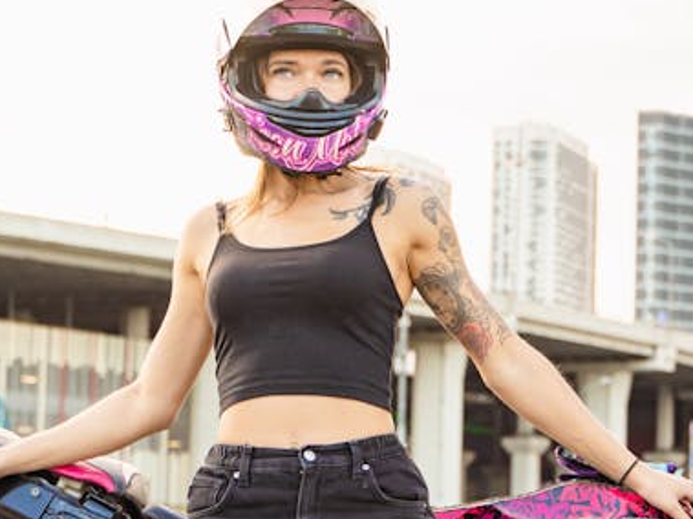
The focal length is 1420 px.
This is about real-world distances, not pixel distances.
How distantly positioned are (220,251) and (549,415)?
795mm

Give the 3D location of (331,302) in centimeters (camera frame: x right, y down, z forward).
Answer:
(-3, 9, 289)

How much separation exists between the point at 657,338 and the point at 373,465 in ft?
204

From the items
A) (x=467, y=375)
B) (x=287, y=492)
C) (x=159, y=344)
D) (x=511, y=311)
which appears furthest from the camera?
(x=467, y=375)

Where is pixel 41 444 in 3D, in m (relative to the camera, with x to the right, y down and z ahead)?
(-0.71, 0.43, 3.33)

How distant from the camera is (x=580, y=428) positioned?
3.03 metres

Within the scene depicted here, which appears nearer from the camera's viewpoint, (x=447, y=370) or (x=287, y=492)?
(x=287, y=492)

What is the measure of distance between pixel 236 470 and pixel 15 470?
0.69 metres

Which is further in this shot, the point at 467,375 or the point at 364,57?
the point at 467,375

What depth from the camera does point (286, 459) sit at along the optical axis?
2.84 meters

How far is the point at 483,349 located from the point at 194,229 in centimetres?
71

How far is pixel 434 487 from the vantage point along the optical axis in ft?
178

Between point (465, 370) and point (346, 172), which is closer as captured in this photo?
point (346, 172)

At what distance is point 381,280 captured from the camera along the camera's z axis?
2.93m

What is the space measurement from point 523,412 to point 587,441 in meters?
0.16

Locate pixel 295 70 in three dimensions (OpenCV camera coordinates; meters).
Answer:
(-0.11, -0.41, 3.09)

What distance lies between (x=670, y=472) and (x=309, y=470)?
810 mm

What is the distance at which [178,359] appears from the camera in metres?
3.35

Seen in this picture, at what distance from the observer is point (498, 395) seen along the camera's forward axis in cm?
312

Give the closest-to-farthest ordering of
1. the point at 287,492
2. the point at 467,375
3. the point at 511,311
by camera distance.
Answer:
the point at 287,492, the point at 511,311, the point at 467,375

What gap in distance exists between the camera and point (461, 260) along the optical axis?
3157 millimetres

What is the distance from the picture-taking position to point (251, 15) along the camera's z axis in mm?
3072

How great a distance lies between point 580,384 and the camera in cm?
6882
